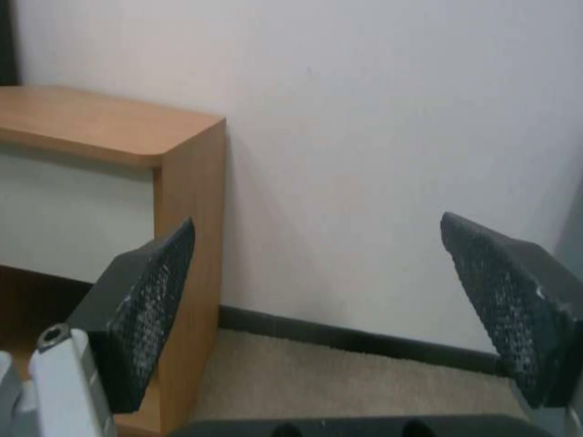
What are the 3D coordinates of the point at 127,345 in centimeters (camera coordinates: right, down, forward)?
(-4.3, 2.5, 7.7)

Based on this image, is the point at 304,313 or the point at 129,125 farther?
the point at 304,313

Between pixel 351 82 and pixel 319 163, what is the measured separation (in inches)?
5.90

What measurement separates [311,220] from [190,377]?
1.250 feet

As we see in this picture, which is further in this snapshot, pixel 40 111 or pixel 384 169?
pixel 384 169

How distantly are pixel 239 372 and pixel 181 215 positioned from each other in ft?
1.293

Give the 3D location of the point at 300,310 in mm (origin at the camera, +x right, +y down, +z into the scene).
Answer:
(25, 193, 830)

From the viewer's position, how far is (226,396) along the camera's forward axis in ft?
2.240

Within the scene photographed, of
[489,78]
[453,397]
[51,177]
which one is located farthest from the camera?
[453,397]

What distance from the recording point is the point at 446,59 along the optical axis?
0.628 meters

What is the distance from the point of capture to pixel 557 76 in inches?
24.74

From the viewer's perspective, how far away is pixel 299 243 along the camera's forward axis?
0.769 metres

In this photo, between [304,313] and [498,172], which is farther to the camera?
[304,313]

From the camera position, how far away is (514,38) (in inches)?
24.06

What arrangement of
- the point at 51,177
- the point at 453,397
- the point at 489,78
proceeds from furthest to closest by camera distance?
the point at 453,397
the point at 489,78
the point at 51,177

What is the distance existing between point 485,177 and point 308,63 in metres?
0.452

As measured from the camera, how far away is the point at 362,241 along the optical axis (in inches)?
29.61

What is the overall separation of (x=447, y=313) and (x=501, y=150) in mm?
341

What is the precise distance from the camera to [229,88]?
0.655 metres

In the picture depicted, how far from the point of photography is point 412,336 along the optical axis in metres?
0.835

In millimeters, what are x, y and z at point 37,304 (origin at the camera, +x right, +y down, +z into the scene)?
(-610, 155, 703)

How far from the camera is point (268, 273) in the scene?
80.1 centimetres

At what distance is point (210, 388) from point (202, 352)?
0.065 meters
